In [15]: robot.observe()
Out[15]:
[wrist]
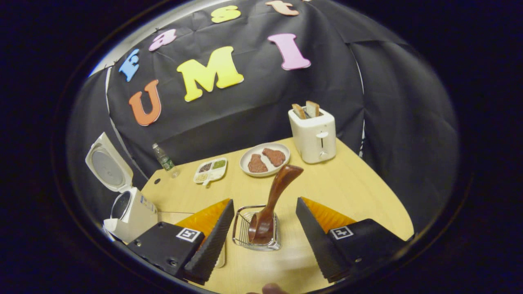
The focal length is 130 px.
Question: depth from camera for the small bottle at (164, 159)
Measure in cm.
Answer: Around 50.9cm.

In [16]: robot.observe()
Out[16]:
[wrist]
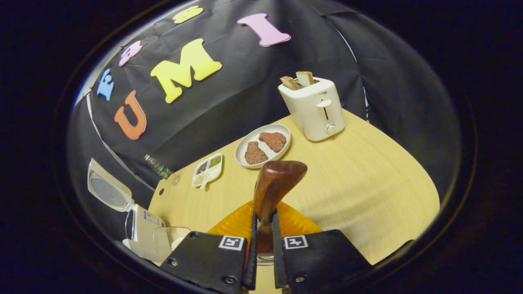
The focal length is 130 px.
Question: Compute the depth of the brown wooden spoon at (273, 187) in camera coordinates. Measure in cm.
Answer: Around 7.9cm.

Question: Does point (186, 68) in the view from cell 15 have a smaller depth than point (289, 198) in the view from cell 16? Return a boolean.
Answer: False

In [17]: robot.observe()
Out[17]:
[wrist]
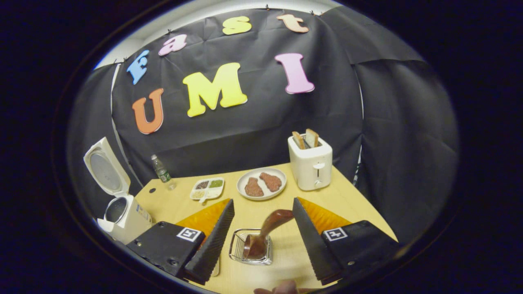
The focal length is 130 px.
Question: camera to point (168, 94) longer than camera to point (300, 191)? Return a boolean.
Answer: True

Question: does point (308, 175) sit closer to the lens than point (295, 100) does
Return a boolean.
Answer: True

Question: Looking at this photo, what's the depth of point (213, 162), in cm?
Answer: Around 71.8cm.

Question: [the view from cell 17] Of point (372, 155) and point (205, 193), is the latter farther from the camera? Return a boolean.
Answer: False

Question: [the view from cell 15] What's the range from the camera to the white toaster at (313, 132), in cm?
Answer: Around 34.0cm.

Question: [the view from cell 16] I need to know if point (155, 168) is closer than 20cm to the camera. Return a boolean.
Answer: False

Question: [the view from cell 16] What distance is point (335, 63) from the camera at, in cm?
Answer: Around 47.3cm.

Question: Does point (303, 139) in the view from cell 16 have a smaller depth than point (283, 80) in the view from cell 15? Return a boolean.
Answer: True

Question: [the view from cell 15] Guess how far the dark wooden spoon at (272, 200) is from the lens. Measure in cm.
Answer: Around 17.9cm.

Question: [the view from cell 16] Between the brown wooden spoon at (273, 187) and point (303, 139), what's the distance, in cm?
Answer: Around 31.3cm.

